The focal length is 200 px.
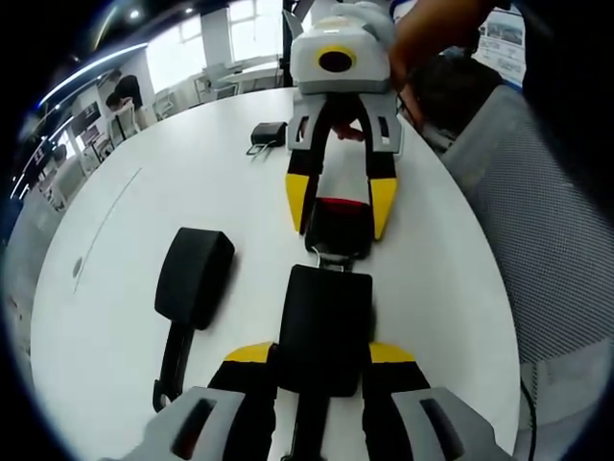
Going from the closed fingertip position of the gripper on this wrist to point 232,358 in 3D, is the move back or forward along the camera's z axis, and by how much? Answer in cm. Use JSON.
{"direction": "back", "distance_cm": 3.3}

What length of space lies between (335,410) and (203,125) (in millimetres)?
552

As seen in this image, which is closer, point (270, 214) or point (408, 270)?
point (408, 270)

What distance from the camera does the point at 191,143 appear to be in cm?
30.6

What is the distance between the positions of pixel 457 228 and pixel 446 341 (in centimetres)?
11.7

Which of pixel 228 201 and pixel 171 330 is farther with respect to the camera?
pixel 228 201

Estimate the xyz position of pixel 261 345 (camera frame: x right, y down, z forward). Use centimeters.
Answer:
(-3.0, 5.2, 9.7)

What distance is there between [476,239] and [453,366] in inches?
5.16

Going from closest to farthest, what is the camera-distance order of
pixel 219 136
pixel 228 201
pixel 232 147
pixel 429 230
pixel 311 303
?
pixel 311 303 → pixel 429 230 → pixel 228 201 → pixel 232 147 → pixel 219 136

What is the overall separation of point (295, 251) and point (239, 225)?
0.06 m

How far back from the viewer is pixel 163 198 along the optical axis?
0.21 meters

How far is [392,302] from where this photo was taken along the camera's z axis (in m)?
0.14

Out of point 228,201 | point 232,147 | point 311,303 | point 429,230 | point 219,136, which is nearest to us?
point 311,303

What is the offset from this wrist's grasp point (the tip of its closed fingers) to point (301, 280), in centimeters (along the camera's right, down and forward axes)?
(-1.2, -3.9, 0.0)

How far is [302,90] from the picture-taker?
0.453 ft

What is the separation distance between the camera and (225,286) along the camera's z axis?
0.478 feet

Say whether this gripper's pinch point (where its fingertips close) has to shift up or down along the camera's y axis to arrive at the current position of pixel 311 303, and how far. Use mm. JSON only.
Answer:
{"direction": "up", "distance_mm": 30}

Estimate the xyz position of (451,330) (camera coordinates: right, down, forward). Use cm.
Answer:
(10.2, 6.3, 12.0)

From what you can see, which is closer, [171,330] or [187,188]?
[171,330]

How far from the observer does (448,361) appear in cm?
10.7

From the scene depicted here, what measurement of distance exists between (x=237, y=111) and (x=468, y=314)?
0.57 meters

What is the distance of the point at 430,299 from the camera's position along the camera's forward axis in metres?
0.14

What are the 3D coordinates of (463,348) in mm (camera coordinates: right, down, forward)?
(112, 77, 111)

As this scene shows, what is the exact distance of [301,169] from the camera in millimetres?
157

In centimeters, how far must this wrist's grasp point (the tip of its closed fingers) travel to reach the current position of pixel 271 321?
3.9

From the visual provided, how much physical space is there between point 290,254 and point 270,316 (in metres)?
0.05

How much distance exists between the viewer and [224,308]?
0.14 m
